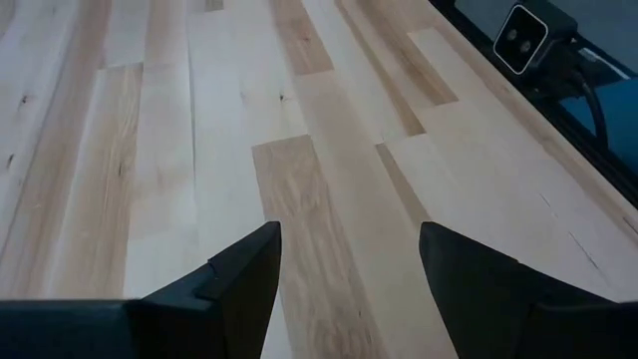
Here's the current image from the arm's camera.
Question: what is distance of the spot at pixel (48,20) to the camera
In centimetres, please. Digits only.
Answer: 36.8

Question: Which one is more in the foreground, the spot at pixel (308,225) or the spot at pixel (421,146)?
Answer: spot at pixel (308,225)

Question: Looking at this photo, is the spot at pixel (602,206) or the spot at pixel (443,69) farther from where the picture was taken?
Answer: spot at pixel (443,69)

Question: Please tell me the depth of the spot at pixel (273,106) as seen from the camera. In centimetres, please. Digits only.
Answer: 27.2

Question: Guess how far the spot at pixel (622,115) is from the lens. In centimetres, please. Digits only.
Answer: 23.1

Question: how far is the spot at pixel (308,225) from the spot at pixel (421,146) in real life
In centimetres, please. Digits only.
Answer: 10.6

